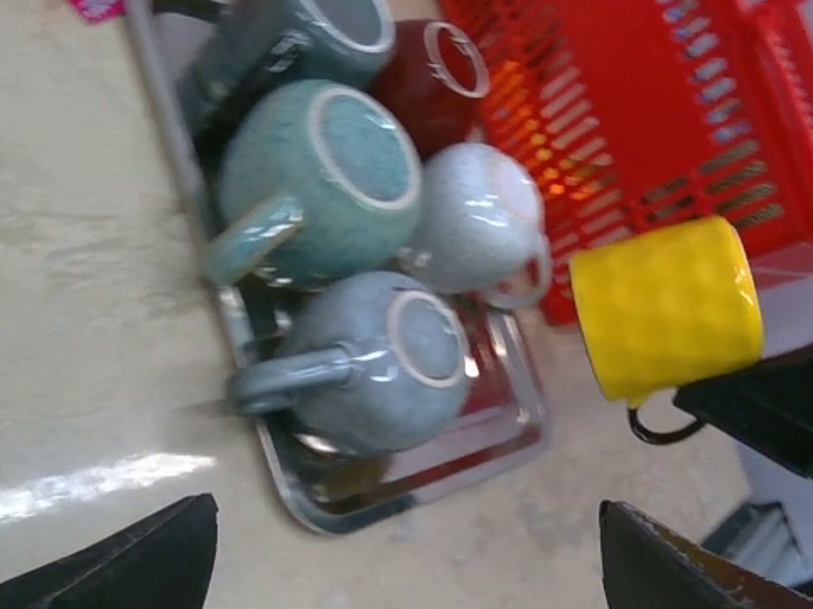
In real life, the bigger of the glazed yellow mug located at [668, 309] and the handle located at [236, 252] is the glazed yellow mug.
To be in the horizontal centre of the wrist-camera image, the glazed yellow mug located at [668, 309] would need to be nudged to the left.
In this photo, the way the glazed yellow mug located at [668, 309] must go, left or right, to reach the handle is left.
Horizontal move in the image needed to bring the white mug located at [476, 235] to the glazed yellow mug located at [668, 309]: right.
